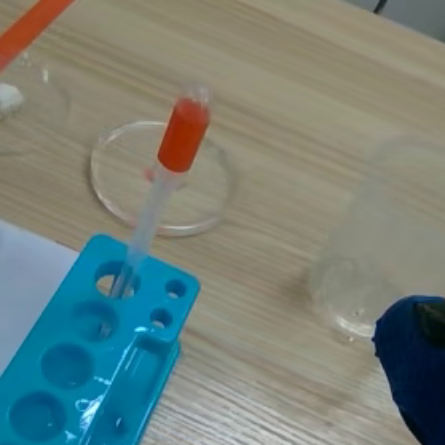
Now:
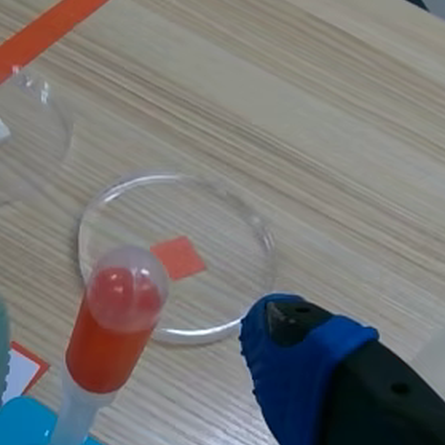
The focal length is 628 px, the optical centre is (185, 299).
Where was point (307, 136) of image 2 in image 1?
[245, 90]
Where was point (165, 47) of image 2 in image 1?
[127, 31]
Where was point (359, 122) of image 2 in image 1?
[283, 77]
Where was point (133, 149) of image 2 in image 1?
[117, 106]
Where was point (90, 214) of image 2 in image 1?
[96, 153]
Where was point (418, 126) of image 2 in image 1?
[327, 78]
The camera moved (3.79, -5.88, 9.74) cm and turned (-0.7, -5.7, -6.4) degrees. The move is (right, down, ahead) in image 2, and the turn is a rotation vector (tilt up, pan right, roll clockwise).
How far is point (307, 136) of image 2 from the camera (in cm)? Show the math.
Same point in image 1: (245, 90)
Lens distortion: small
Corrected for the turn = (245, 90) rotated by (0.7, 5.7, 6.4) degrees = (333, 90)
Disparity in y = 90 - 136 = -46 px
Pixels from centre = 90 - 299 = -209 px
Depth = (focal length * move down - pixels from centre * move ahead) / disparity = (628 * (-5.88) - (-209) * 9.74) / (-46) = (-3692.64 - (-2035.66)) / (-46) = -1656.98 / (-46) = 36.0 cm
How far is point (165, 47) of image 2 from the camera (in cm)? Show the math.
Same point in image 1: (127, 31)
Lens distortion: small
Corrected for the turn = (127, 31) rotated by (0.7, 5.7, 6.4) degrees = (220, 21)
Disparity in x = 220 - 165 = 55 px
Pixels from centre = 220 - 185 = 35 px
Depth = (focal length * move right - pixels from centre * move ahead) / disparity = (628 * 3.79 - 35 * 9.74) / 55 = (2380.12 - 340.9) / 55 = 2039.22 / 55 = 37.1 cm
